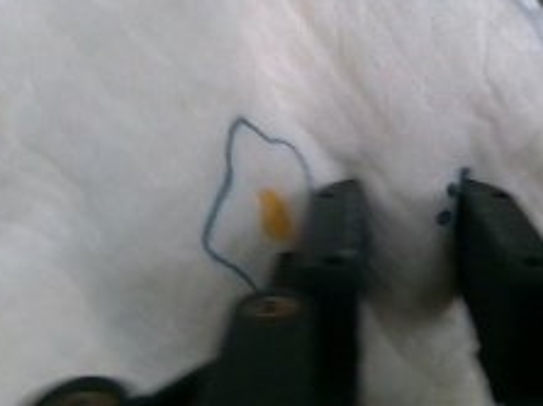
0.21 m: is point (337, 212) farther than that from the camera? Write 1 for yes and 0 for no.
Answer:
0
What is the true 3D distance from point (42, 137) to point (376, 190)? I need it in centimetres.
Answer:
Looks like 6.0 cm.
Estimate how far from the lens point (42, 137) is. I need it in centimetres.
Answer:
Its depth is about 10.0 cm.
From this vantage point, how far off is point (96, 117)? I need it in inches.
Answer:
It's 3.9 in away.
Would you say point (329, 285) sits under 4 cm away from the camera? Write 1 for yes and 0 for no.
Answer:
0
